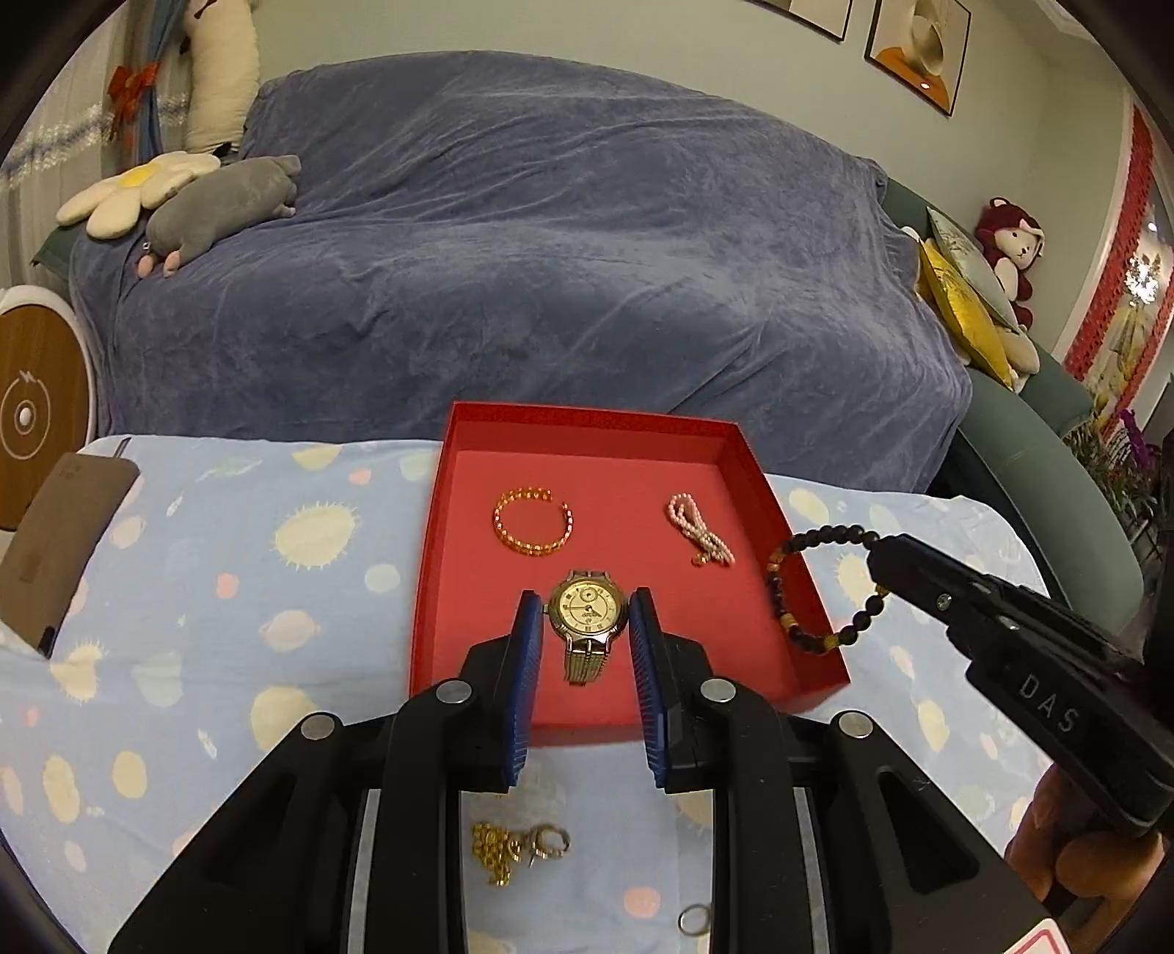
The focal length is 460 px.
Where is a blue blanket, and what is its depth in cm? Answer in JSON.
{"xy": [507, 227], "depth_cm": 82.8}
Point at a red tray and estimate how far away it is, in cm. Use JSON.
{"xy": [613, 465], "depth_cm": 38.6}
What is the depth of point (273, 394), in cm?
69.2
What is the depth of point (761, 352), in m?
0.778
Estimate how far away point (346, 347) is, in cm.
67.7
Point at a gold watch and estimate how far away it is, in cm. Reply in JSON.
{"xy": [588, 607], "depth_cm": 11.7}
